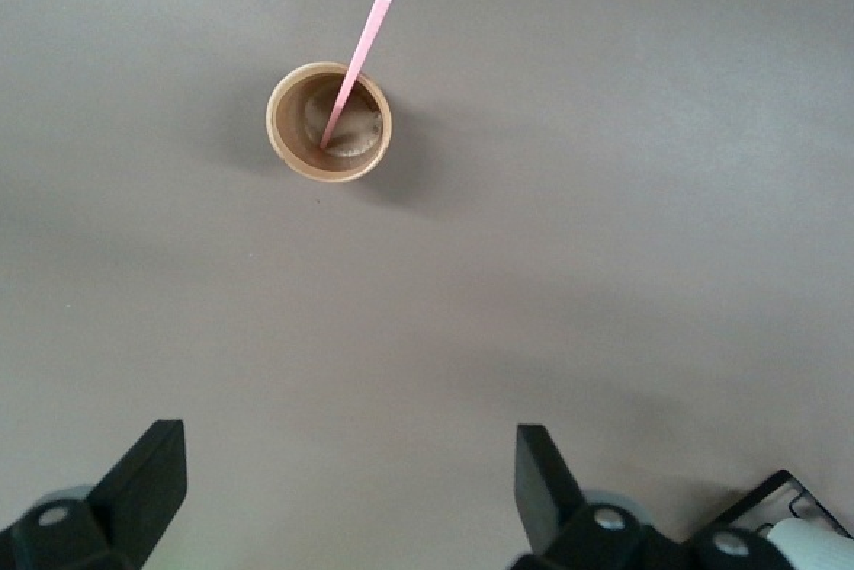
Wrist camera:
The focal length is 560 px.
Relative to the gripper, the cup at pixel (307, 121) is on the left.
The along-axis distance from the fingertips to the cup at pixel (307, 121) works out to 33 centimetres.
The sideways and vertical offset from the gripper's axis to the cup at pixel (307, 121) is 6 centimetres to the left and 12 centimetres up.
